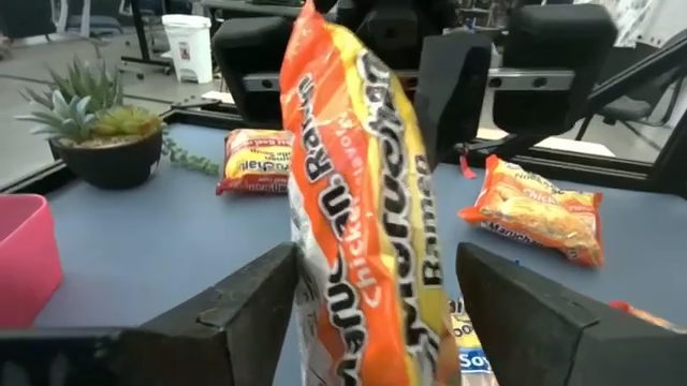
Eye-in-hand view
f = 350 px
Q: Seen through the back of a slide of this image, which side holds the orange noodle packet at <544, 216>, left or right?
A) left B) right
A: A)
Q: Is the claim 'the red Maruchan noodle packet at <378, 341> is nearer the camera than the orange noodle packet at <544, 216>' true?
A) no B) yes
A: B)
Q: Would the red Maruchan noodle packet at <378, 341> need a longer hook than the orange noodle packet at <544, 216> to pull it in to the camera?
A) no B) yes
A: A)
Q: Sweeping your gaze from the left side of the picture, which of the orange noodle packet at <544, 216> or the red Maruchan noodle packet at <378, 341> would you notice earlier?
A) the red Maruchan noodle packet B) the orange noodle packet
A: A)
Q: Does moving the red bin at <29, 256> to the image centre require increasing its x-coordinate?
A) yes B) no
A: A)
